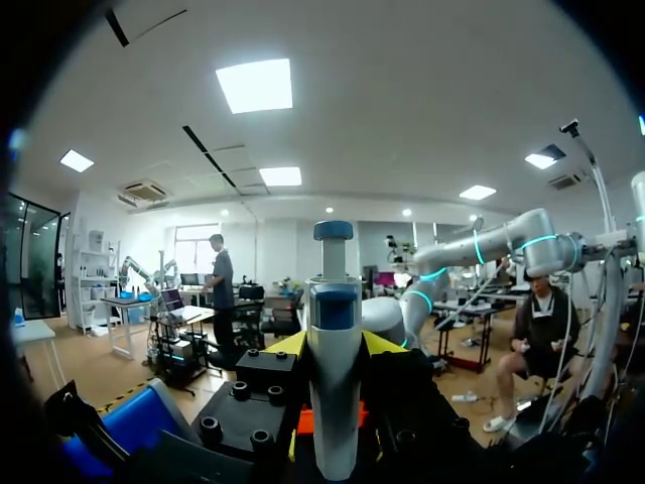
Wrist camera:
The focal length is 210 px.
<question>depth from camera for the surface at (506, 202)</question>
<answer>383.2 centimetres</answer>
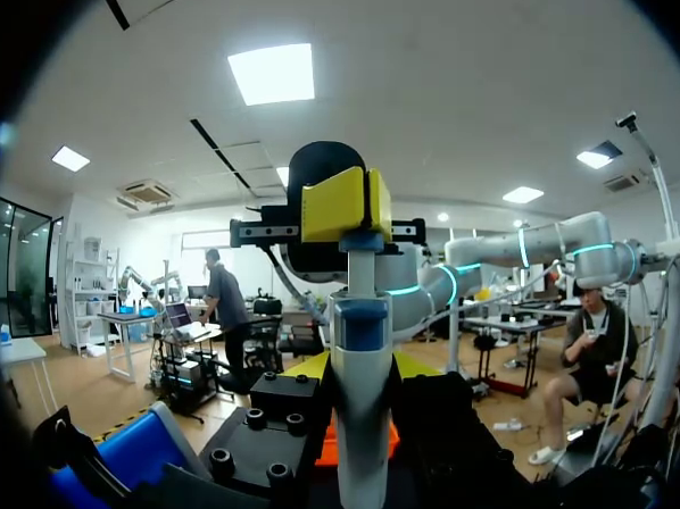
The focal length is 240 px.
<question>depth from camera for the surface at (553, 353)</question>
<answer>227.9 centimetres</answer>
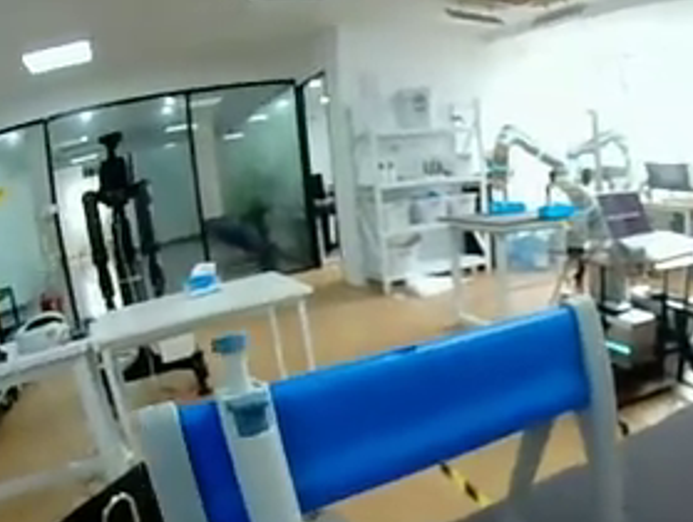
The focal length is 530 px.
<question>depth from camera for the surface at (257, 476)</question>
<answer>21.7 centimetres</answer>
